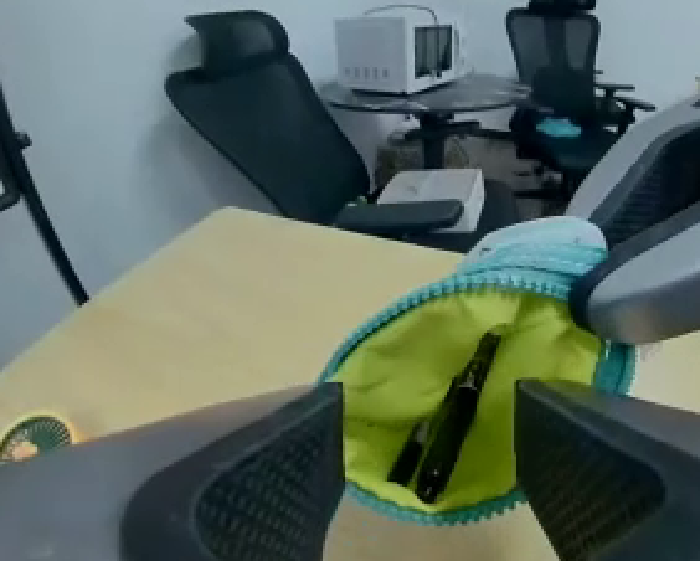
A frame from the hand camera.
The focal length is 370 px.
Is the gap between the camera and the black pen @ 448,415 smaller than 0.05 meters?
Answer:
no
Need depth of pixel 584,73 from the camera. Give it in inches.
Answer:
53.9
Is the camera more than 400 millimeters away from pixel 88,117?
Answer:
yes
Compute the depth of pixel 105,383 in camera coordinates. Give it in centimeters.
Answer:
31.9
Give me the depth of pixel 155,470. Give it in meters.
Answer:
0.060
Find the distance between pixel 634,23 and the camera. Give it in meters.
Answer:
1.599
